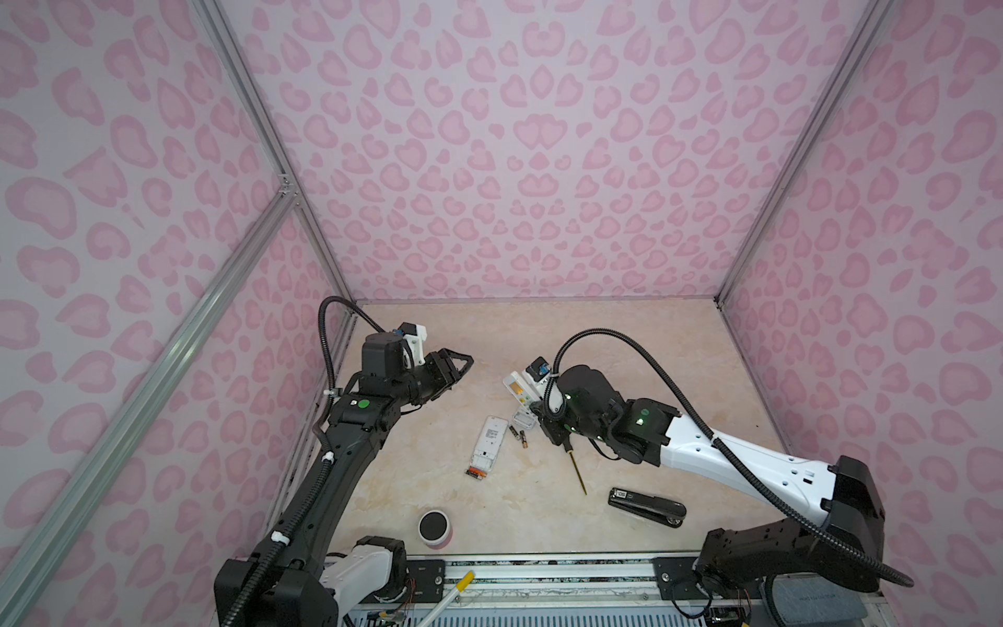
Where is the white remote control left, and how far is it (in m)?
(492, 434), 0.927 m
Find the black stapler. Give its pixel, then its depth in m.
(670, 513), 0.794 m
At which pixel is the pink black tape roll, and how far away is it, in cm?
(434, 528), 76.6 cm
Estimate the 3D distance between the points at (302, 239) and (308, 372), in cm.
35.2
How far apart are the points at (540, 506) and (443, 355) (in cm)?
40.5
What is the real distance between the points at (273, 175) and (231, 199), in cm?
16.2
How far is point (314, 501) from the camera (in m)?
0.45
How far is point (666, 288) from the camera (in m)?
1.25
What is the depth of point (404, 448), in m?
0.93
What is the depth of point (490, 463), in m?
0.89
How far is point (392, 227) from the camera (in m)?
1.06
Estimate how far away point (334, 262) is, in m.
1.12
